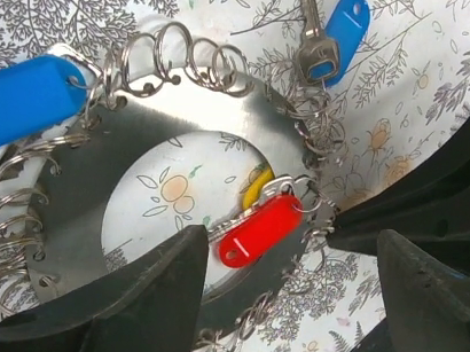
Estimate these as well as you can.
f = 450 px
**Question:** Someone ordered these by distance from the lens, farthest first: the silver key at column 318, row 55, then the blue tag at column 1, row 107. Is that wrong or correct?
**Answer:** correct

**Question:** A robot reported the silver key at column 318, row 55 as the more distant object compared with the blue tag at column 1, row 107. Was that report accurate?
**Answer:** yes

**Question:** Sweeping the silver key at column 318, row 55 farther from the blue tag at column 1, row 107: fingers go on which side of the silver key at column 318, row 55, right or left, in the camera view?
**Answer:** left

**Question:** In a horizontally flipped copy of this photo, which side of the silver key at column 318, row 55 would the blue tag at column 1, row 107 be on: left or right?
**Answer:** right

